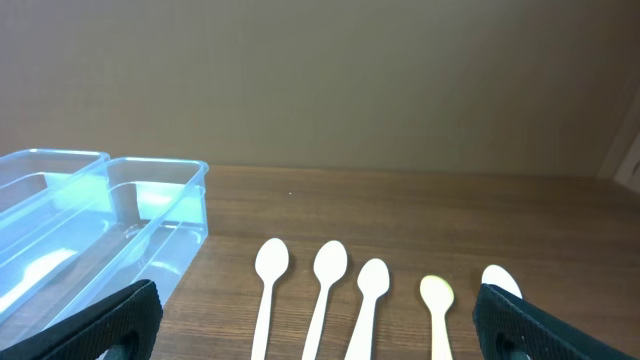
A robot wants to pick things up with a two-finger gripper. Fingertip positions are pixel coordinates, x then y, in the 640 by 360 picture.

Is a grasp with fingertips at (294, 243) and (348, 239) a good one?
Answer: No

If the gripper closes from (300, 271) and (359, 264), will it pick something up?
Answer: Yes

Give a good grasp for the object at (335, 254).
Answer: [[305, 268], [355, 271]]

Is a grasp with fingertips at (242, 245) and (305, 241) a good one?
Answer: No

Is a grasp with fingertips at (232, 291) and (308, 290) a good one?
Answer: No

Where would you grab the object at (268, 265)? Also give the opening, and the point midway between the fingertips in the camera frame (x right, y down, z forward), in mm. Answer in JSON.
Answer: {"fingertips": [[247, 266], [296, 265]], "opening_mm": 56, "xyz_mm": [-52, 101, 375]}

